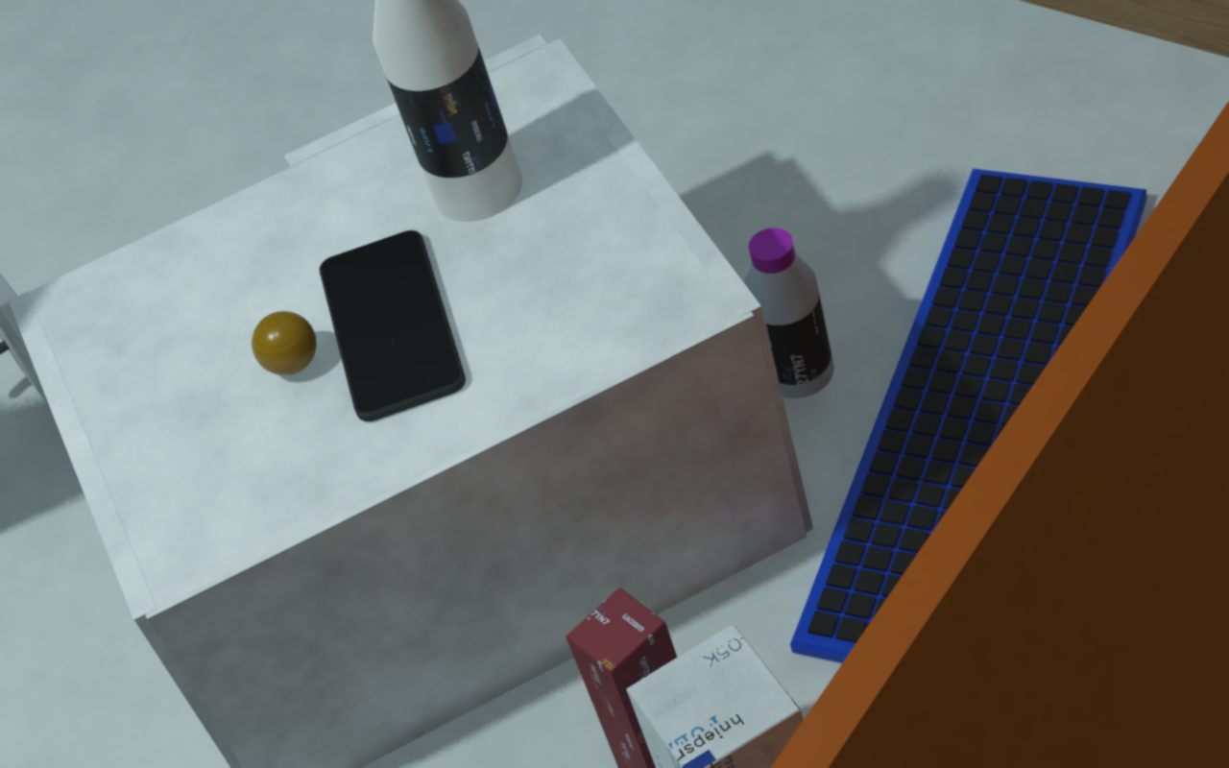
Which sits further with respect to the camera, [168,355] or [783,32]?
[783,32]

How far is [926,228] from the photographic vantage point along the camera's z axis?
5.463ft

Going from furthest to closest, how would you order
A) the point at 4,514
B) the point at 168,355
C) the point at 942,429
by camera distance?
the point at 4,514 > the point at 942,429 > the point at 168,355

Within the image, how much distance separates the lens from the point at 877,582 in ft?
4.763

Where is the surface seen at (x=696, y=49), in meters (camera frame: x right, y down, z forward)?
(0.068, -0.275, 1.847)

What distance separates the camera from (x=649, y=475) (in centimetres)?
139.5

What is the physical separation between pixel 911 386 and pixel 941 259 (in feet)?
0.396

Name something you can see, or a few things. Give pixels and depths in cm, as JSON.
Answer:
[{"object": "ball", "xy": [283, 343], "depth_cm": 135.7}]

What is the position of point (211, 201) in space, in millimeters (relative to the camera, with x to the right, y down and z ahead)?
(-332, -151, 1850)

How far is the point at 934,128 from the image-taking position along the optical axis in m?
1.731

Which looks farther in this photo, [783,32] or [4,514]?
[783,32]

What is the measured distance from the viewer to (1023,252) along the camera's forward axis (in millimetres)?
1608

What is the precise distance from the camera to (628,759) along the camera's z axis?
135.6cm

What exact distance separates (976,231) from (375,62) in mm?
575

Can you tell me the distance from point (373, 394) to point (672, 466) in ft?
0.633

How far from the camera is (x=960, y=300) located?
1591 millimetres

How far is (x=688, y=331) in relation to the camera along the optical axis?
4.400 feet

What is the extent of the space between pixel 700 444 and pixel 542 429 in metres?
0.120
